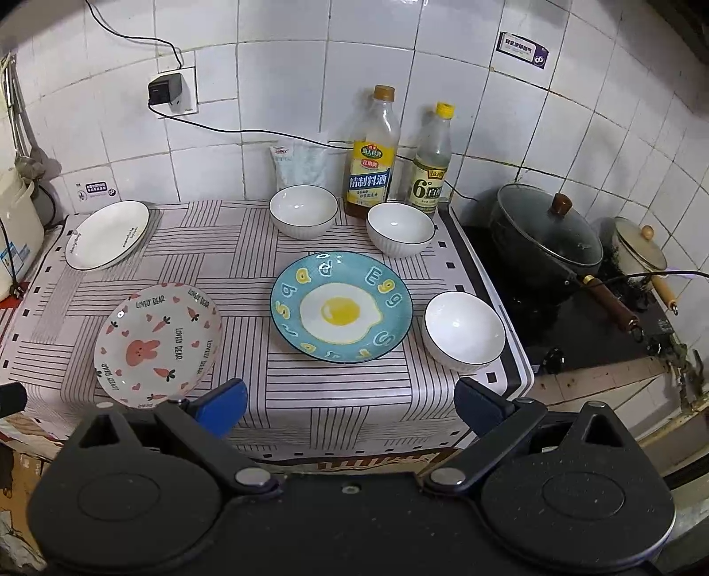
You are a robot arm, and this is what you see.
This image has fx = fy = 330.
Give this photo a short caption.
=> Robot gripper facing a kitchen table
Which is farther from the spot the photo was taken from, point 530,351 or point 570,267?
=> Point 530,351
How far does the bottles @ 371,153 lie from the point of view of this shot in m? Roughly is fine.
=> Around 0.52 metres
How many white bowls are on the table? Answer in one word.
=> Three
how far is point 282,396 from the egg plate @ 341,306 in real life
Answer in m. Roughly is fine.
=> Around 0.16 metres
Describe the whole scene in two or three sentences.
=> A table covered with a patterned cloth stands against a white tiled wall, with plates, white bowls and two bottles on it. To the right is a black cooktop holding a pan with a glass lid and another pot. Two dark gripper arms reach in from the bottom of the view.
